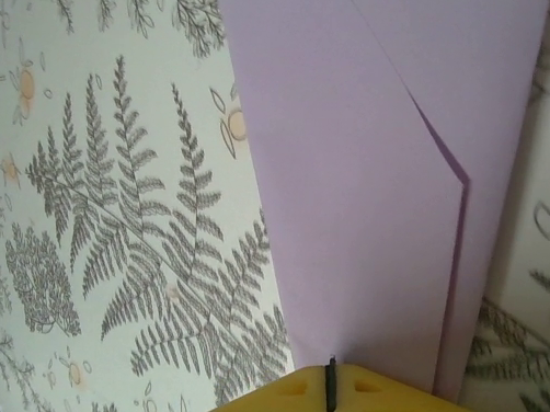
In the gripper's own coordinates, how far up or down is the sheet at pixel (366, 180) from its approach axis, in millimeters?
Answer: up: 44 mm
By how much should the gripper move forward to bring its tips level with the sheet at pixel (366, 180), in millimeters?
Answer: 9 mm
